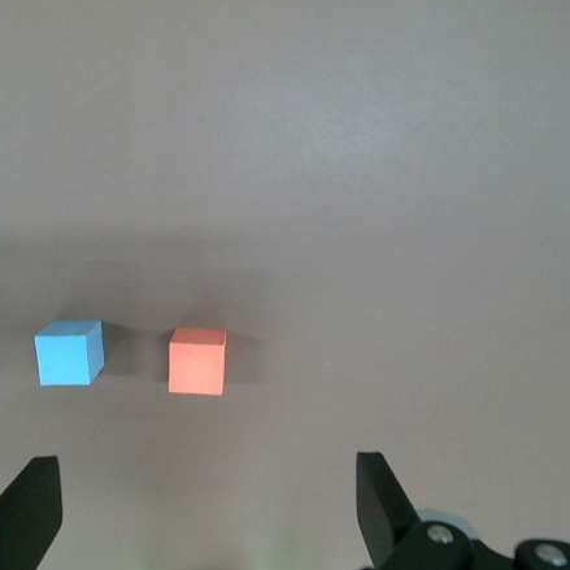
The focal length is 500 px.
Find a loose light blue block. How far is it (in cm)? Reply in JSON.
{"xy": [69, 352], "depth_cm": 56.3}
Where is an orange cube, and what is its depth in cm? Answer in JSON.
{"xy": [198, 360], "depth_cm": 56.7}
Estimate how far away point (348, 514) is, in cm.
67.3
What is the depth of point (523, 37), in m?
0.543
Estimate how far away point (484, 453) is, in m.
0.650
